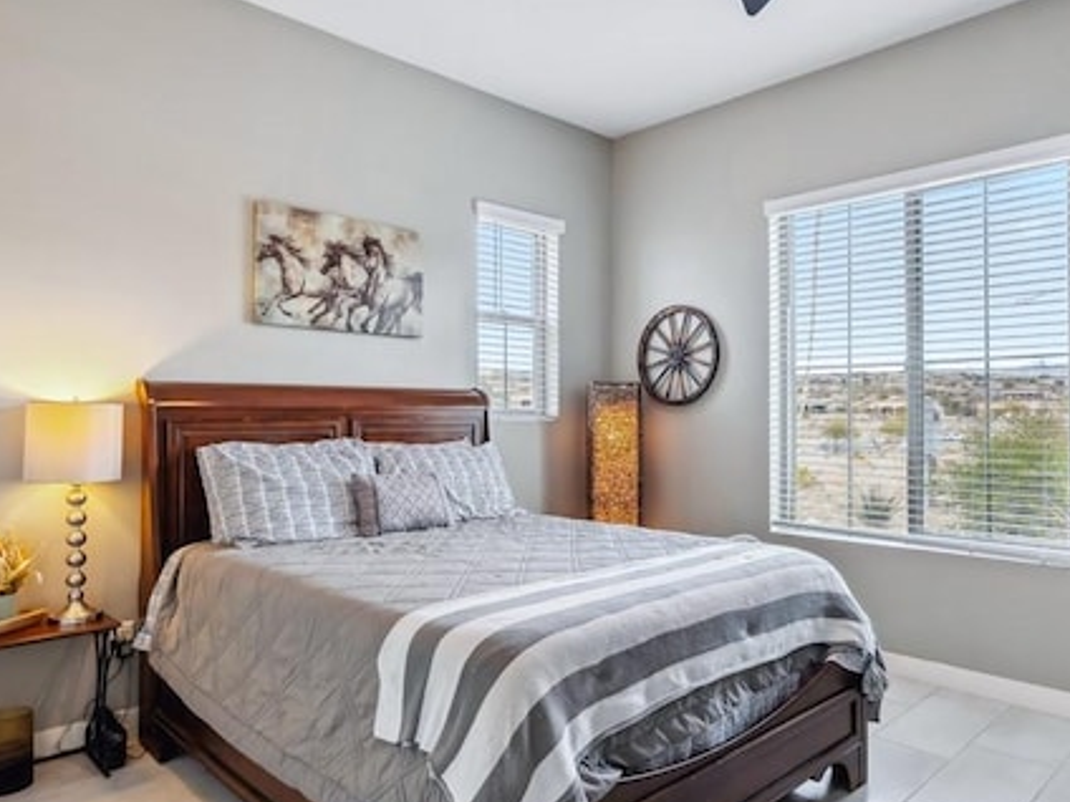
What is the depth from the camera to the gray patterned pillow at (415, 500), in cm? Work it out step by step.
Opposite edges: (376, 508), (453, 508)
Real size across the line of sight: about 33.1 cm
Size in pixels = 453 - 376 = 77 px
Focal length: about 760 px
Distance = focal length * real size / size in pixels = 760 * 33.1 / 77 = 326.7 cm
